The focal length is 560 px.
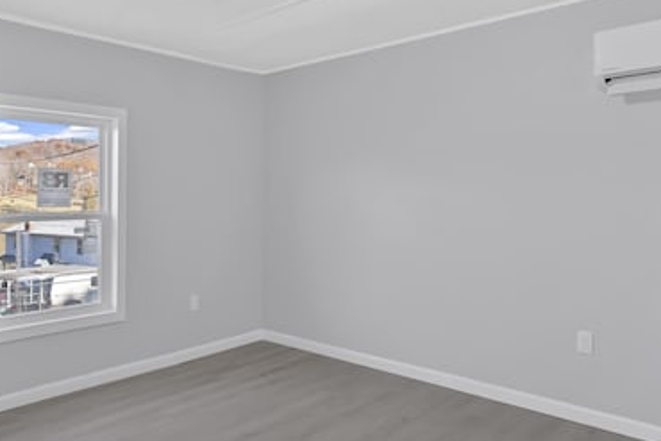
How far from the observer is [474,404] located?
3.84 m

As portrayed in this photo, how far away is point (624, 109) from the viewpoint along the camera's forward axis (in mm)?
3434

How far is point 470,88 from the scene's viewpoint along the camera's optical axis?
399 cm

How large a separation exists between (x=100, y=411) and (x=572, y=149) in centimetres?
330

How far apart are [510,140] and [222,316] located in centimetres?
268

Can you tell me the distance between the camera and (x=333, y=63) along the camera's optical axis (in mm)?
4709

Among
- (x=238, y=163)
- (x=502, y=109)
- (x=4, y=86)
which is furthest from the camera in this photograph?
(x=238, y=163)

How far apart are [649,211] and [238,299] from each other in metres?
3.11

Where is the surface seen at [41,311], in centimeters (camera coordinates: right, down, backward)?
(-198, 63, -361)

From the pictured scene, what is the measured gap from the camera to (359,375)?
4.31 metres

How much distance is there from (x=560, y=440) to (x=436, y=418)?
653 millimetres

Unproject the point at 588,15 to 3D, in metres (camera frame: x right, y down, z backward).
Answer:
(1.46, -1.19, -3.52)

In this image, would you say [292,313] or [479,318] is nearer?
[479,318]

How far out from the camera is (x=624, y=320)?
11.4 ft

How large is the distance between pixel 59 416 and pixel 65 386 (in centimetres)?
42

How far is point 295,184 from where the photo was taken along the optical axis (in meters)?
4.97

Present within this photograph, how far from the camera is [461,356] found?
13.4 ft

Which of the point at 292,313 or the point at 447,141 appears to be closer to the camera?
the point at 447,141

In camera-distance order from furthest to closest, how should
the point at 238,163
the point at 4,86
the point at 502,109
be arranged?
the point at 238,163
the point at 502,109
the point at 4,86

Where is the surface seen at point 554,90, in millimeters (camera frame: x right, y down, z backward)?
(1329, -793, -3655)

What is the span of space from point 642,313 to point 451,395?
1.26 meters

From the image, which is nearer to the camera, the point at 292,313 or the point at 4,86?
the point at 4,86

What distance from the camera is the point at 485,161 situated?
3.96 m
